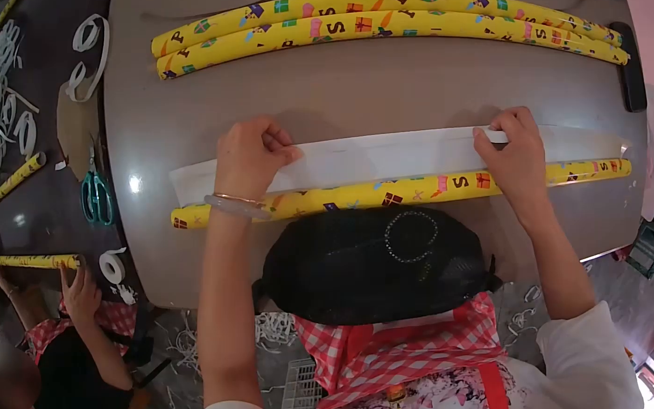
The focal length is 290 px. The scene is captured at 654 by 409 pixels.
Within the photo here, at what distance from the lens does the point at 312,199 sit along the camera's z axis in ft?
1.03

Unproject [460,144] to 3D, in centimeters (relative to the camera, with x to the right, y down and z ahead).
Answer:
(16.3, -7.4, 32.0)

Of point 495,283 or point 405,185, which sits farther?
point 495,283

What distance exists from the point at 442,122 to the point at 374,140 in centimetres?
8.5

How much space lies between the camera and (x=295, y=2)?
0.25m

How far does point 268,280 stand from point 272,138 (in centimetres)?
17.2

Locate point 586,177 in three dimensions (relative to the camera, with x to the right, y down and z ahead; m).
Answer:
(0.360, -0.037, 0.277)

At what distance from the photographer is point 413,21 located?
10.06 inches

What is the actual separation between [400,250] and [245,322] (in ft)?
0.60

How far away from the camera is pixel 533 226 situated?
0.25 m

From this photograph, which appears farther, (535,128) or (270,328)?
(270,328)

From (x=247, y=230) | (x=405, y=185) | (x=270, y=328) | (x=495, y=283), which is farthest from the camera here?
(x=270, y=328)

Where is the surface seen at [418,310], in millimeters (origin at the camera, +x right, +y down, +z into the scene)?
(107, 127, 313)

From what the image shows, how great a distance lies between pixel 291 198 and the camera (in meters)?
0.31

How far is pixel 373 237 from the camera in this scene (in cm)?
31.1

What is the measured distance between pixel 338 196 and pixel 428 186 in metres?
0.10

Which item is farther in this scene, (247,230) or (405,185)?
(405,185)

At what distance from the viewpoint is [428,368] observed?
0.752ft

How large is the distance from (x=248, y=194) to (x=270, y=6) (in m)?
0.21

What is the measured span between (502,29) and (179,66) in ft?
1.28

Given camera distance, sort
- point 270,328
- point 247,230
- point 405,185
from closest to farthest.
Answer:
1. point 247,230
2. point 405,185
3. point 270,328

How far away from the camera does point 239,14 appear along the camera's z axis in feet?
0.85

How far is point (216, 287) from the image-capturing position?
0.24 m
